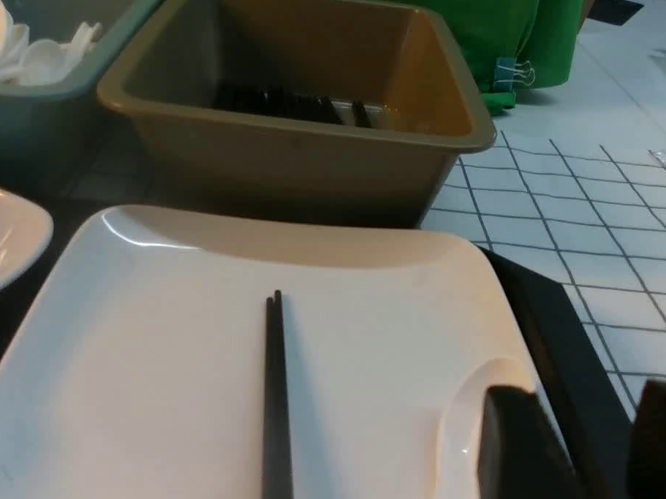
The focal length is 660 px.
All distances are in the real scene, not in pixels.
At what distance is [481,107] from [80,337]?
0.270 metres

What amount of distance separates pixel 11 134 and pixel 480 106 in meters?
0.278

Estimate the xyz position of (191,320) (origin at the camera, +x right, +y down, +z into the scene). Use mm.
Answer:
(-74, 37, 348)

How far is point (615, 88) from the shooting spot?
0.779 meters

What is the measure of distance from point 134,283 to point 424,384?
0.539 feet

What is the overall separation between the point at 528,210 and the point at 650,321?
5.28 inches

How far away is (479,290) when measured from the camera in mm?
379

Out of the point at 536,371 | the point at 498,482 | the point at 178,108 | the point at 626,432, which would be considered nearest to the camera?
the point at 498,482

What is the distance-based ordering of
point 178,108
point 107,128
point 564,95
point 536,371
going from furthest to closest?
point 564,95 > point 107,128 > point 178,108 > point 536,371

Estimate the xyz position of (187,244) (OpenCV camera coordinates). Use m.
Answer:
(-0.085, -0.003, 0.388)

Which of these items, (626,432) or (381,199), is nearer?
(626,432)

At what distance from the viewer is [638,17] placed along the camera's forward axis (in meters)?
1.120

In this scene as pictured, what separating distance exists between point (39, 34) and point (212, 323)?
404 mm

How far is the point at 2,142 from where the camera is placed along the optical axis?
383mm

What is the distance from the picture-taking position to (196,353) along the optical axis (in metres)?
0.328

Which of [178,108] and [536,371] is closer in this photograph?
[536,371]

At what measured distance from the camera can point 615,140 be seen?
64.5 centimetres

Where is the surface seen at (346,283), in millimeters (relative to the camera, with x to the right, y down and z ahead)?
(8, 20, 388)

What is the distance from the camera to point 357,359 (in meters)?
0.338

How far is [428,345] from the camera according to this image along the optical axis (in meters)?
0.351

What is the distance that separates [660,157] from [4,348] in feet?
1.870

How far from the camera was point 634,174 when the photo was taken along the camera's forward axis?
0.583 meters

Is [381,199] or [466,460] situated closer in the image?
[466,460]
